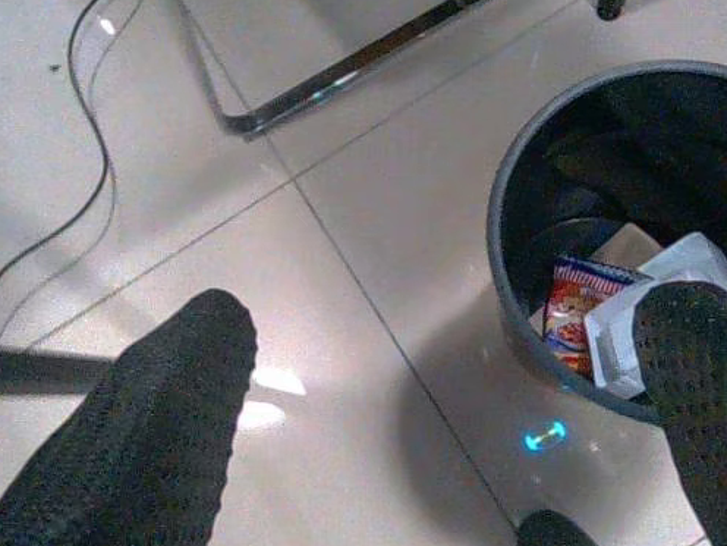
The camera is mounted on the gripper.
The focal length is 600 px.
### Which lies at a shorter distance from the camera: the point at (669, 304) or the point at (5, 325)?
the point at (669, 304)

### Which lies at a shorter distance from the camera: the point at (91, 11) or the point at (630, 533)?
the point at (630, 533)

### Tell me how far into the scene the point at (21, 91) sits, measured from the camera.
about 0.859 m

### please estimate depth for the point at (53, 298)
about 0.775 m

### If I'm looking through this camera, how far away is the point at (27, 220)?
about 0.808 m

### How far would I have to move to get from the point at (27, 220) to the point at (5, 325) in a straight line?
about 0.139 m

